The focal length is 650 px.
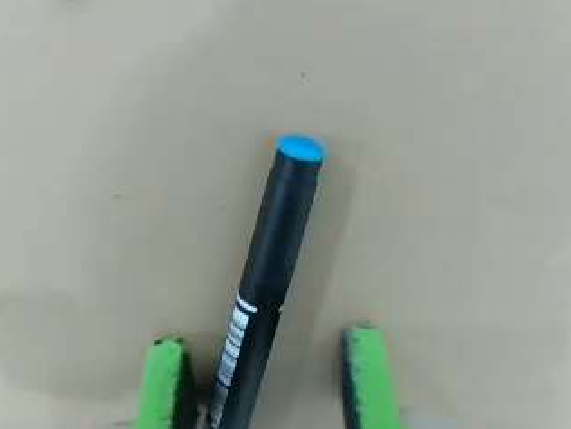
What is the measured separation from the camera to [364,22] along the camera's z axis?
11.9cm

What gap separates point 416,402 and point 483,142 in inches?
2.68

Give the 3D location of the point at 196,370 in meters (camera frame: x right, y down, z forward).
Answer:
(-0.021, 0.037, 0.151)

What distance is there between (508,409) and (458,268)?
0.156 ft

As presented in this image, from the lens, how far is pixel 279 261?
130 mm

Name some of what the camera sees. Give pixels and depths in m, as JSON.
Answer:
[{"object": "dark blue pen", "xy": [255, 306], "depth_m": 0.134}]

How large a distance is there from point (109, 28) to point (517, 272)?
10.2cm

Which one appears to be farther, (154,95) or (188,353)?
(188,353)

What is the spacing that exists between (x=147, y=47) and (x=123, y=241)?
0.137 feet

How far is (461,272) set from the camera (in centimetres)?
14.2

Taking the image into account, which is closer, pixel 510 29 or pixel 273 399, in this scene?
pixel 510 29

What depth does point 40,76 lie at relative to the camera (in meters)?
0.121

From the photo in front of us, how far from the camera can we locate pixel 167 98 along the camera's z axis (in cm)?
12.4

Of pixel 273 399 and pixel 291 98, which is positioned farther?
pixel 273 399

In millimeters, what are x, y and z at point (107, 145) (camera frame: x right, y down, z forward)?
(-36, -14, 128)

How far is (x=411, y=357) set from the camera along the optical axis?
15.2 centimetres

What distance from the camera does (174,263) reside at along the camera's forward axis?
139 millimetres

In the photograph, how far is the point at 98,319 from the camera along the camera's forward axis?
14.5 cm
